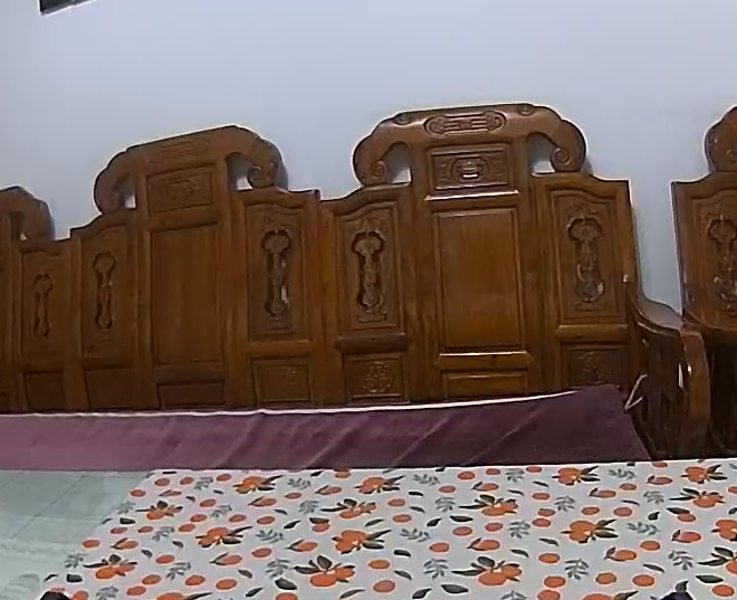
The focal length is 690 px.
Is the point at (677,386) at a shallower depth than the point at (345,411)?
(1) No (2) Yes
(2) Yes
What's the camera's distance to the point at (351,312)?
(1) 0.85m (2) 1.56m
(2) 1.56m
From where this photo was taken, how far away is the point at (675,178)?
(1) 1.45m (2) 2.52m
(1) 1.45m
Of the point at (631,487) and the point at (616,375), which one is farther from the camera?
(1) the point at (616,375) (2) the point at (631,487)
(1) the point at (616,375)
Checking: how far is the point at (345,411) from the point at (675,178)?
(1) 1.54m (2) 0.55m (3) 0.33m (4) 0.92m
(4) 0.92m
What distance separates the point at (352,161) from the camera?
(1) 1.60m (2) 1.14m
(1) 1.60m
